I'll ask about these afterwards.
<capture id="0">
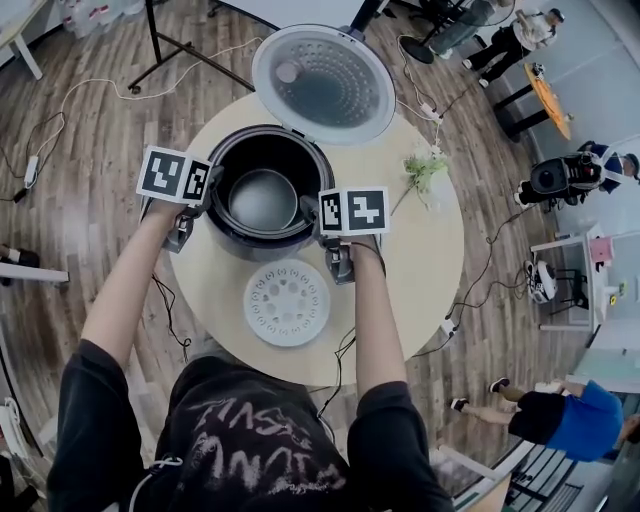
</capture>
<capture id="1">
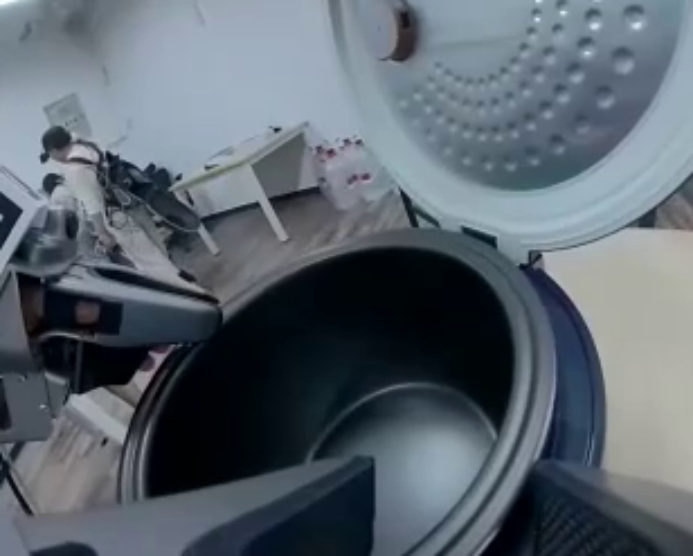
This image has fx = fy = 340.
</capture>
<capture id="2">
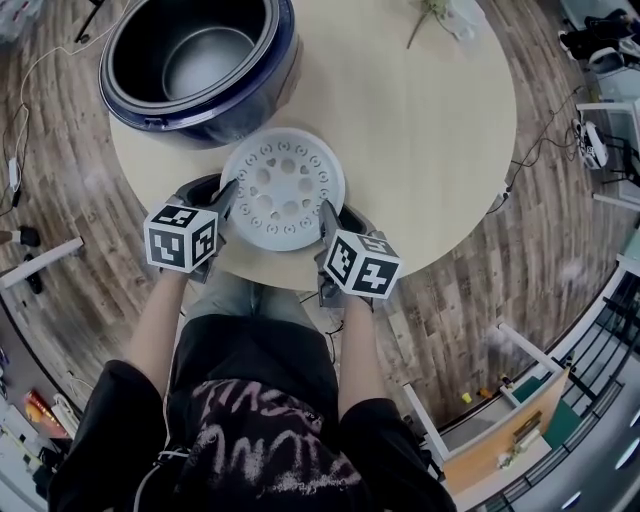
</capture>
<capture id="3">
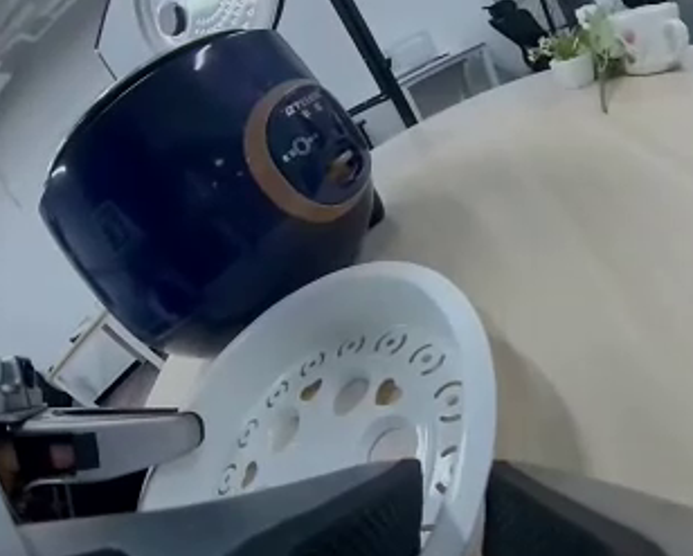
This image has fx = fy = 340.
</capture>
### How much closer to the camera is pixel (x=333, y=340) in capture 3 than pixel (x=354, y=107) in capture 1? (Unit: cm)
6.3 centimeters.

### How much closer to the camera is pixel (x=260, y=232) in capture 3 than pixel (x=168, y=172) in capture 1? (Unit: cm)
379.4 centimeters.

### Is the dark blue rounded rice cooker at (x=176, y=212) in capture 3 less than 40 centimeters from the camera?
Yep.

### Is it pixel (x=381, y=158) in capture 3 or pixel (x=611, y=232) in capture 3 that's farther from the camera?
Pixel (x=381, y=158) in capture 3.

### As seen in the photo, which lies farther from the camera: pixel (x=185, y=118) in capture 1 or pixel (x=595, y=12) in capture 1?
Pixel (x=185, y=118) in capture 1.

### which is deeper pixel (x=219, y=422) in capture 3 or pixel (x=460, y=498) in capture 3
Pixel (x=219, y=422) in capture 3.

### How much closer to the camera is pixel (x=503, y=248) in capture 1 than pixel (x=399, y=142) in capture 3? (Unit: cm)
50.5 centimeters.

